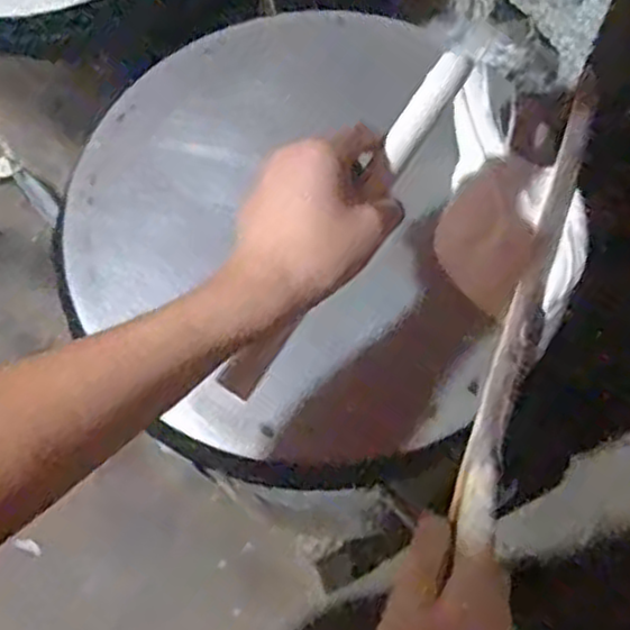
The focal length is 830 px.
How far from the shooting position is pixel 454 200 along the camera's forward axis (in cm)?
59.7

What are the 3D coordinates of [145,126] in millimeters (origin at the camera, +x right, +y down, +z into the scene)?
(-134, -150, 655)

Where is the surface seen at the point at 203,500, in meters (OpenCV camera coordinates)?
(-0.167, 0.280, 1.318)

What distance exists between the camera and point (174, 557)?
1.30 meters

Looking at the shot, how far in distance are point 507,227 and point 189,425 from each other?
25.5 cm

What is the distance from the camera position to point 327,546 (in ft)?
3.34

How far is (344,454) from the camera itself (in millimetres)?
552

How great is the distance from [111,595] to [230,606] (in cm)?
17.4

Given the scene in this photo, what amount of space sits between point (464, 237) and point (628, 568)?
38.18 inches

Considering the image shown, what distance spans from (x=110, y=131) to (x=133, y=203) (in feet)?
0.21

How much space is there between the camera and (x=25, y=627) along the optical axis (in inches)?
49.64

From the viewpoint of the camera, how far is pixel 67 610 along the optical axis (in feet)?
4.18

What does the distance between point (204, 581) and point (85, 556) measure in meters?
0.18

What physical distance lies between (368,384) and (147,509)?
0.85 metres

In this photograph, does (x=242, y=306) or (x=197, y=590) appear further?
(x=197, y=590)

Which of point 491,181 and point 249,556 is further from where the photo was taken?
point 249,556

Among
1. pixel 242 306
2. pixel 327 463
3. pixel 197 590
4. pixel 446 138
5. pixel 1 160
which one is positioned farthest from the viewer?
pixel 197 590

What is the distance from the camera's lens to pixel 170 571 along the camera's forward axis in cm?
129.4

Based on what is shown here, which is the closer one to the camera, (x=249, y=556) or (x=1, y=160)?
(x=1, y=160)

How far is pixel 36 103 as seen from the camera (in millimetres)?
944

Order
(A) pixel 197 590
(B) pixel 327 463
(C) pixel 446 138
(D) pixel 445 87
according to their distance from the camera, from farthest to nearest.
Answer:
(A) pixel 197 590, (C) pixel 446 138, (B) pixel 327 463, (D) pixel 445 87

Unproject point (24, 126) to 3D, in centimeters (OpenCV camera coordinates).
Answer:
(-33.0, -21.7, 95.4)

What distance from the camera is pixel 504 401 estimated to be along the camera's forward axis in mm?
535
